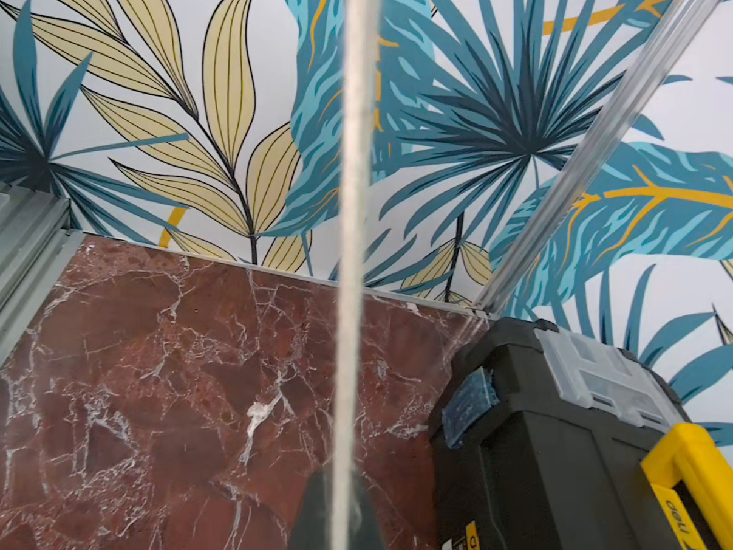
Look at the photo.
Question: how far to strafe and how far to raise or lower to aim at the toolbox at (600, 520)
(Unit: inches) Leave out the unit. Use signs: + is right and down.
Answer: (+6.8, +6.8)

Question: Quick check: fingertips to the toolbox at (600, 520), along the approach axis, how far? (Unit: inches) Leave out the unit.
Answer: 4.2

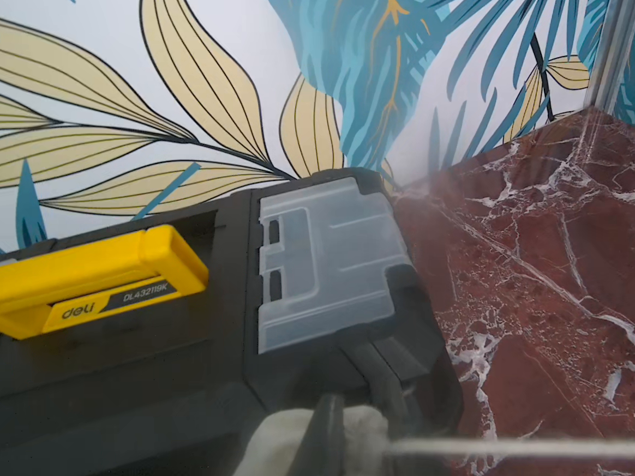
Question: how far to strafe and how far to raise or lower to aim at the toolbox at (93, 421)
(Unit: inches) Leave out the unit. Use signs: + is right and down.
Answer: (-5.6, +3.8)

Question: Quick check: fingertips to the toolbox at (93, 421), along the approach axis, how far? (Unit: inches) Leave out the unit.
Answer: 2.4

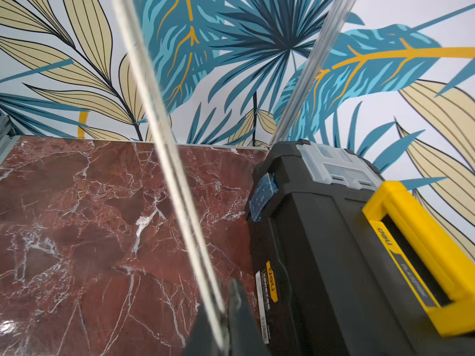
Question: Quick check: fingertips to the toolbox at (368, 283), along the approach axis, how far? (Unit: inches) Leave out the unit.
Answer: 2.4

